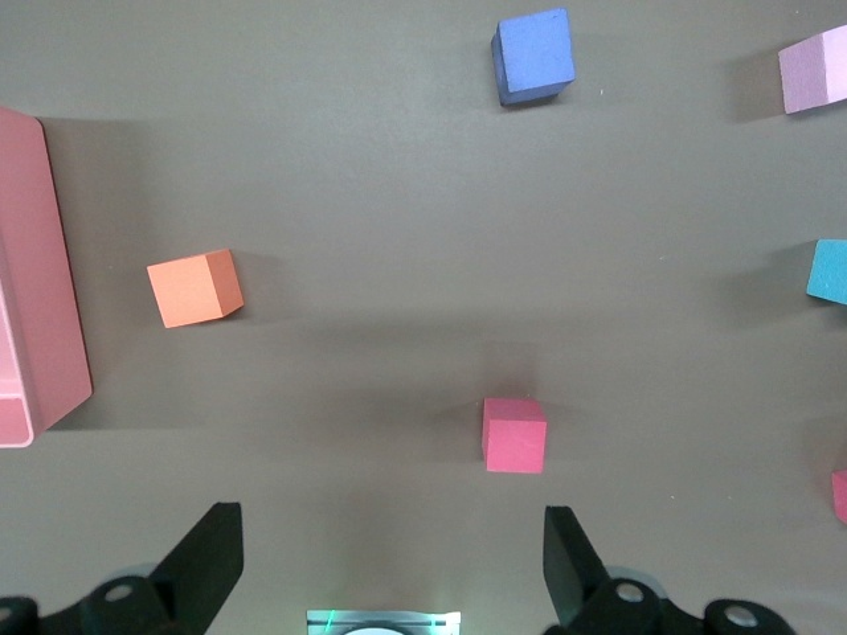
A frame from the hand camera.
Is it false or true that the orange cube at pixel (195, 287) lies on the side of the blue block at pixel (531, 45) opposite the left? false
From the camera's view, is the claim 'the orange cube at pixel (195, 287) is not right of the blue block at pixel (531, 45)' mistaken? no
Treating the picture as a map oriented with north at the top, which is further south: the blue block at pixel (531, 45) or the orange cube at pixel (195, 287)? the orange cube
